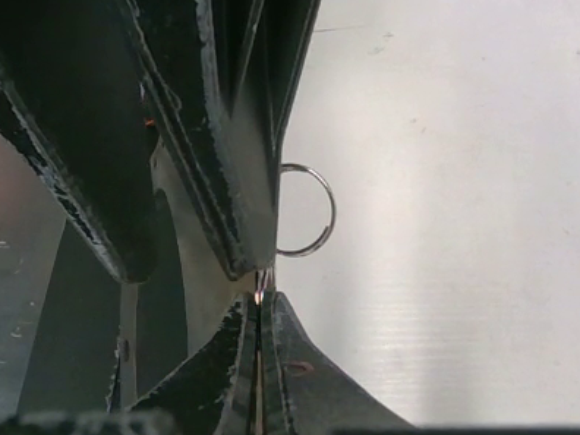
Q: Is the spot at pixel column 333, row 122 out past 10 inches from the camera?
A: yep
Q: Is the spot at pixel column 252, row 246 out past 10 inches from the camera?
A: nope
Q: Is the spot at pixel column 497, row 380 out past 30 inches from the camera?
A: nope
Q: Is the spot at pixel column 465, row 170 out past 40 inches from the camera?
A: nope
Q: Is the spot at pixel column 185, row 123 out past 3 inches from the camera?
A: yep
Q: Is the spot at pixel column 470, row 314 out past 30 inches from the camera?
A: nope
